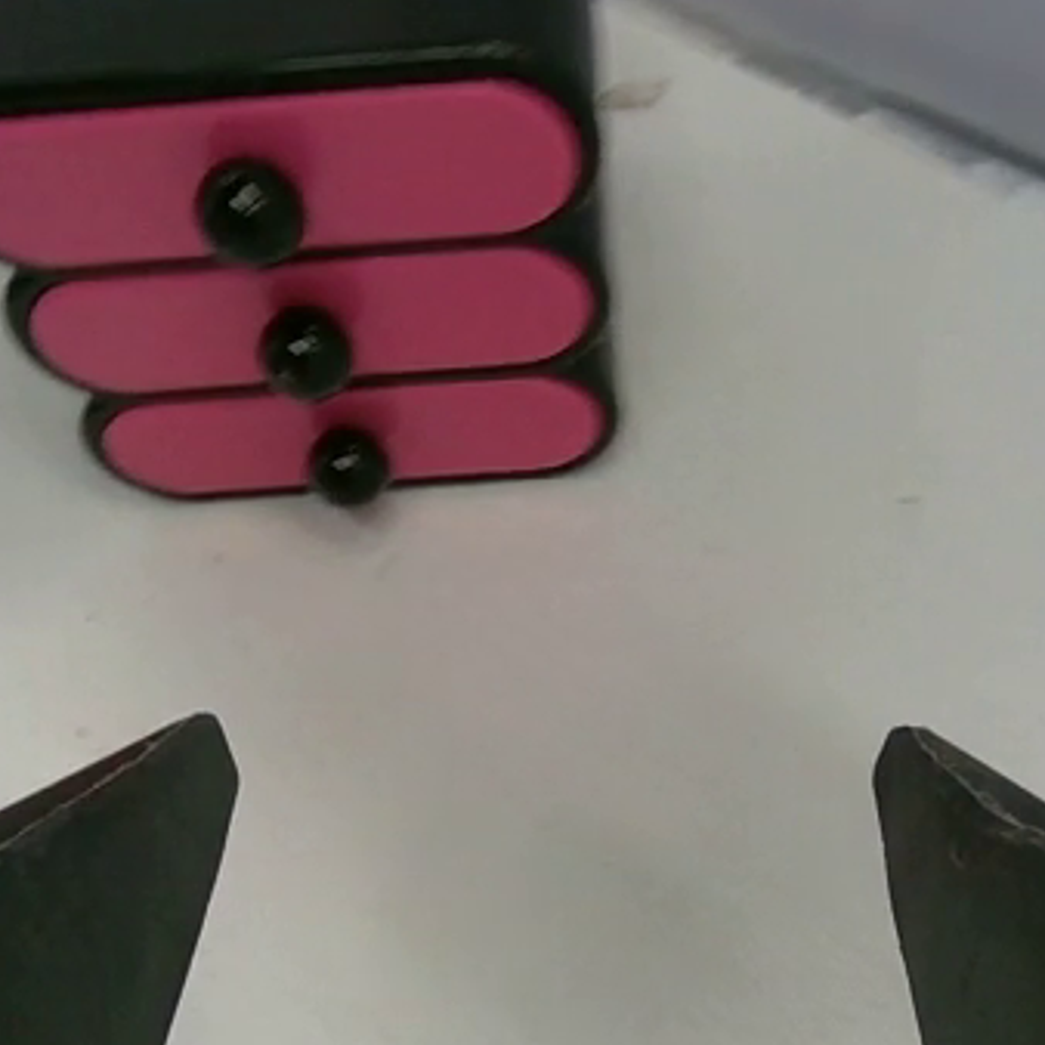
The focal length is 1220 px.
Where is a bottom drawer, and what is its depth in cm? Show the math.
Position in the image: (233, 446)
Opposite edges: (102, 463), (613, 415)
Apparent size = √((613 − 102)² + (463 − 415)²) = 513 px
True size ≈ 19.0 cm
Distance = focal length × true size ÷ apparent size = 1220 × 19.0 ÷ 513 = 45.2 cm
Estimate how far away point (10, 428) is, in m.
0.500
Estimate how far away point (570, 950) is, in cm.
37.7
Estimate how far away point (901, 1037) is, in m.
0.359
